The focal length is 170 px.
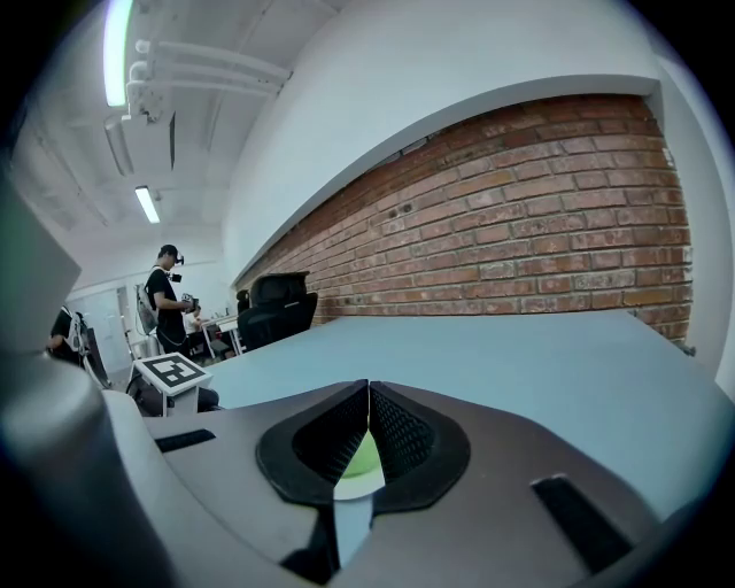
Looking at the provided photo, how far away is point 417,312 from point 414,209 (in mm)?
406

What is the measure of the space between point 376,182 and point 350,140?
20.5cm

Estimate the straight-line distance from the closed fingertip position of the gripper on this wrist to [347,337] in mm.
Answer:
517

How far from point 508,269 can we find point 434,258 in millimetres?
249

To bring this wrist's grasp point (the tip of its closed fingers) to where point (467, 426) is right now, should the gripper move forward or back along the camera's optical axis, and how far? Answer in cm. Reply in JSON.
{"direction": "back", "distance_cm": 5.2}

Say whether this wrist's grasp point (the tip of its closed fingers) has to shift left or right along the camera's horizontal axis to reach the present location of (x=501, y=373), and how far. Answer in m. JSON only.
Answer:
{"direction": "right", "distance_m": 0.232}

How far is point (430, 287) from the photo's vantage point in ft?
2.071

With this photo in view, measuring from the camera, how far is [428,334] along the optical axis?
483 millimetres

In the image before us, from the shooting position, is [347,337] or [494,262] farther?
[347,337]

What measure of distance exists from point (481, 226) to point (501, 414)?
1.899ft

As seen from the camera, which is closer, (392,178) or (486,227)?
(486,227)

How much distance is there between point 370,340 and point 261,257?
6.301ft

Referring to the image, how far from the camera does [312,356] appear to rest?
19.04 inches

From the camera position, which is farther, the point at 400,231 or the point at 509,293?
the point at 400,231

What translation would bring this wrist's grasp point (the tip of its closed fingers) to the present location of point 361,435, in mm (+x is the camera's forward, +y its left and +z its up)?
(-14, -2, -38)

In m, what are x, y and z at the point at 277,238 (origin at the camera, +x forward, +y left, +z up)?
(1.291, 0.754, 0.461)

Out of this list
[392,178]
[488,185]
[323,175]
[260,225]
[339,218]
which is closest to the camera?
[488,185]

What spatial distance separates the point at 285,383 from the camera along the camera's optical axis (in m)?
0.350

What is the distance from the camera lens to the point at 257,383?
0.357 metres

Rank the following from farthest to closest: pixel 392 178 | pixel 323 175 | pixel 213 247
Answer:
pixel 213 247
pixel 323 175
pixel 392 178

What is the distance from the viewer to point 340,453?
0.074 metres

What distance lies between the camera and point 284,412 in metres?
0.065

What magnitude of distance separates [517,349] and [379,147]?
734 millimetres

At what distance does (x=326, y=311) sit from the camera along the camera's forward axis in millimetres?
1108

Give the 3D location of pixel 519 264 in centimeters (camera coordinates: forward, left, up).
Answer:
(42.1, -45.1, 8.9)

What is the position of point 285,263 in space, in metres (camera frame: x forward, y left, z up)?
(1.410, 0.729, 0.268)

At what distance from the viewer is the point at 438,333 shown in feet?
1.558
